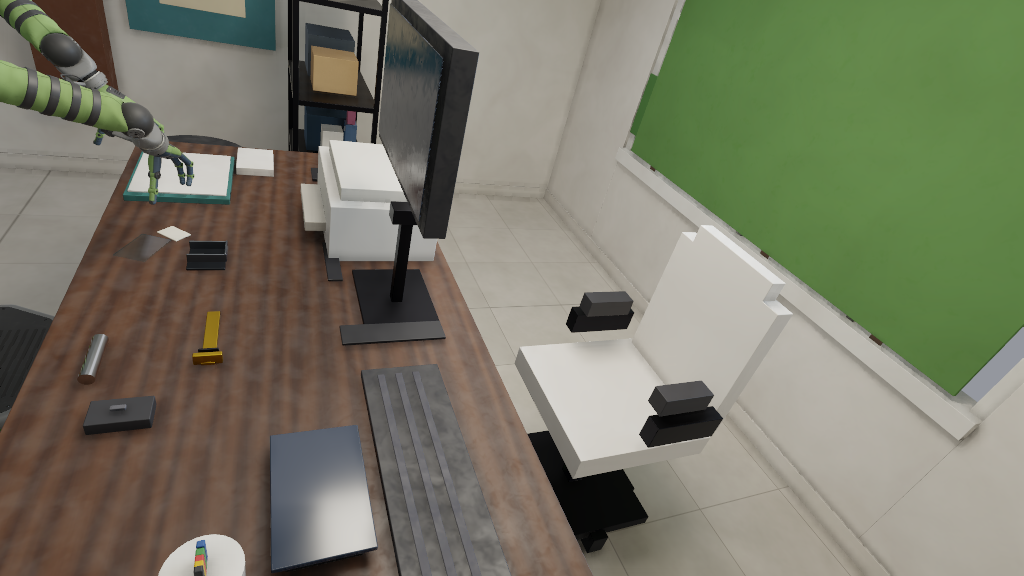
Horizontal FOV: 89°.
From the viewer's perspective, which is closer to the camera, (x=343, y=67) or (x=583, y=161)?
(x=343, y=67)

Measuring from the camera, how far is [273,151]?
2.070m

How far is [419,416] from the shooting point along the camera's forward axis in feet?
3.681

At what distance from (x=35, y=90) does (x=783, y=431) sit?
2727mm

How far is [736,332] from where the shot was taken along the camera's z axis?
1.527 meters

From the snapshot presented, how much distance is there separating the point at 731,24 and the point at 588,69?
1310 mm

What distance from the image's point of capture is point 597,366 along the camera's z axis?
1.813 m

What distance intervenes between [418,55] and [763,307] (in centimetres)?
109.7

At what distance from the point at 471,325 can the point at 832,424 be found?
164.5 cm

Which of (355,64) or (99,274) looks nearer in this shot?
(99,274)

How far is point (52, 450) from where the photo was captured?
90.0 cm

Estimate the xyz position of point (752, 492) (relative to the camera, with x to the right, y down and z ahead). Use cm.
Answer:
(102.9, 87.5, 223.5)

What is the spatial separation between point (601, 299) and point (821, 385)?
3.722 feet

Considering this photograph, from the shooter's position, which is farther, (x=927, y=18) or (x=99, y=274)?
(x=927, y=18)

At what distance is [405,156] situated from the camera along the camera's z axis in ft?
3.710

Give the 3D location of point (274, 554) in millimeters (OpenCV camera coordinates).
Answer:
(-369, 414, 812)

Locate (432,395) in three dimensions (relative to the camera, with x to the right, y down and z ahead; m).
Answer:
(-0.180, 0.243, 1.180)

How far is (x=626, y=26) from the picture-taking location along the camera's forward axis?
3312 mm

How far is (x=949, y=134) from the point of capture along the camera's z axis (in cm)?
173.9

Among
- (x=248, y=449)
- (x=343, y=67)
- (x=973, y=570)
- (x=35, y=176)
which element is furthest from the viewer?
(x=35, y=176)

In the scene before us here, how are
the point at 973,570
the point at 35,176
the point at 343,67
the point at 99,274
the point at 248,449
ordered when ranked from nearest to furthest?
the point at 248,449 → the point at 99,274 → the point at 973,570 → the point at 343,67 → the point at 35,176

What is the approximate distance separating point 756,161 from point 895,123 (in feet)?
1.964

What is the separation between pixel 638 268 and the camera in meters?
3.254
